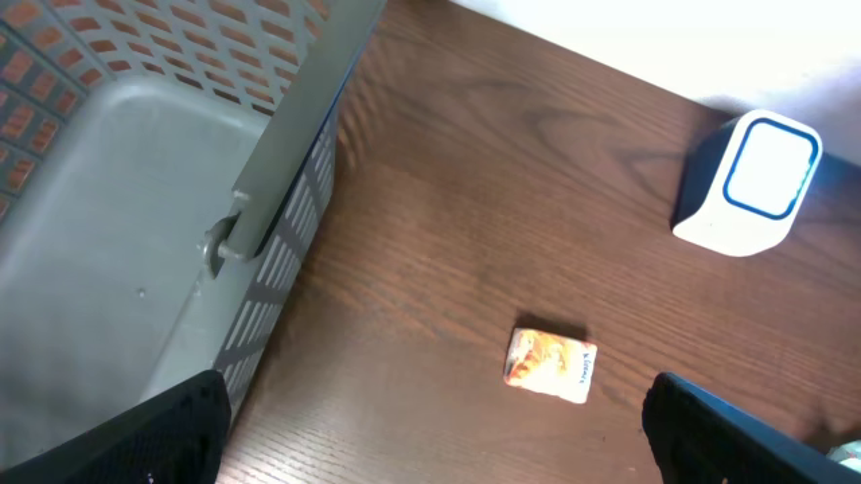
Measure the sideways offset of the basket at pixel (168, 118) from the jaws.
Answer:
The arm's lateral step to align the jaws with the basket is 25.0 cm to the left.
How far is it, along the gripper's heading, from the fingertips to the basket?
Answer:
For the fingertips to be even with the basket, the arm must advance 34.5 cm.
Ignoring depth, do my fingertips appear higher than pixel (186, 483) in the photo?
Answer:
Yes.
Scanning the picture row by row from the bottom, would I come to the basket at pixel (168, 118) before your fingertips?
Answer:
No.
